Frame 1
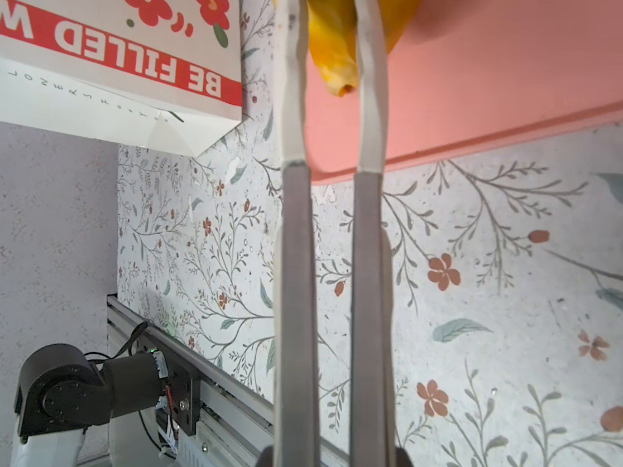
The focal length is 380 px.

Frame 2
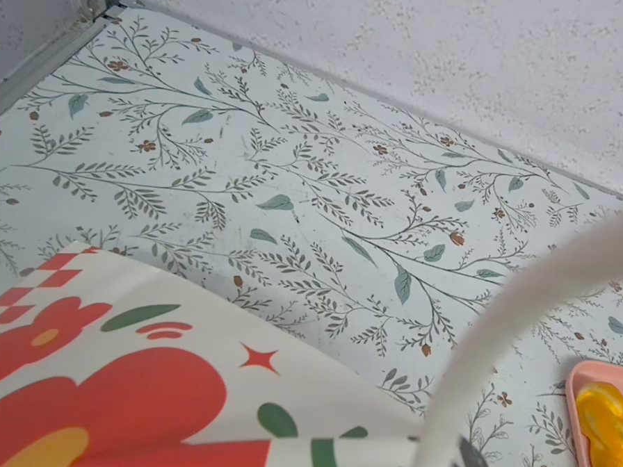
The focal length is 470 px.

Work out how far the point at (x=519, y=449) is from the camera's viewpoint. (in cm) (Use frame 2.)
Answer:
31.4cm or so.
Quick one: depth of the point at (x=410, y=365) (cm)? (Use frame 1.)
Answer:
20.1cm, roughly.
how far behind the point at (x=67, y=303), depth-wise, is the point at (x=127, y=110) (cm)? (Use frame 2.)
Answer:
The point at (x=127, y=110) is farther by 20.4cm.
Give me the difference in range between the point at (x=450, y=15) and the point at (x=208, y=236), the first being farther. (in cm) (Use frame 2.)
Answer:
Estimated 13.4cm.
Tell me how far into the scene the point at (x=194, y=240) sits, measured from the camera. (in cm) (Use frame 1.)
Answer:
42.7cm.
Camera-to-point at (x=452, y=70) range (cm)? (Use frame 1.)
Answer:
The depth is 18.4cm.
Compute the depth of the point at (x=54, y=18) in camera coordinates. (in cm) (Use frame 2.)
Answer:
59.5cm from the camera.
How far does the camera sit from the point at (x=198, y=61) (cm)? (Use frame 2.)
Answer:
It's roughly 54.1cm from the lens.
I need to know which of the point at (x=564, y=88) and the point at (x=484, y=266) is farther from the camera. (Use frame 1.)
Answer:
The point at (x=484, y=266) is farther.
